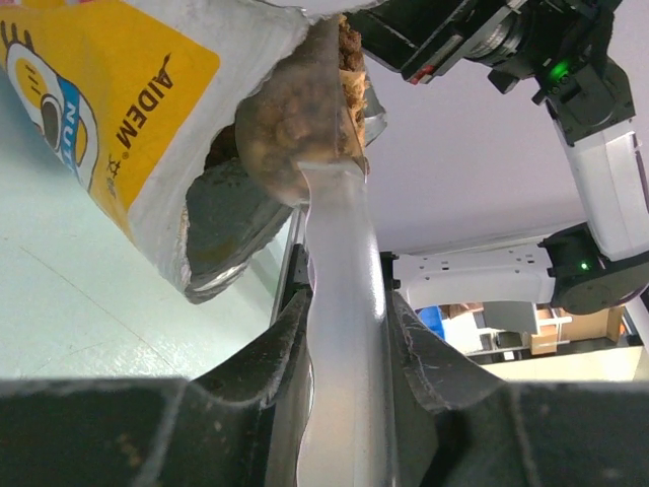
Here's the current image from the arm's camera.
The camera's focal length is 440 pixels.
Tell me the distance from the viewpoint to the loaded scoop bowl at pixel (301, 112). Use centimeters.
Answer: Close to 14.7 centimeters.
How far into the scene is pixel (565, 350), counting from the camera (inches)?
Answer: Around 137.3 inches.
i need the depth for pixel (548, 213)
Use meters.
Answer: Somewhere near 0.853 meters.
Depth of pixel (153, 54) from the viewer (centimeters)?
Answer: Approximately 16.4 centimeters.
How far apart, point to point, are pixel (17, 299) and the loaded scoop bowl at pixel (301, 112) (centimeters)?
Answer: I get 20.6 centimeters.
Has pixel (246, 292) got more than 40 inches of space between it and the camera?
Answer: no
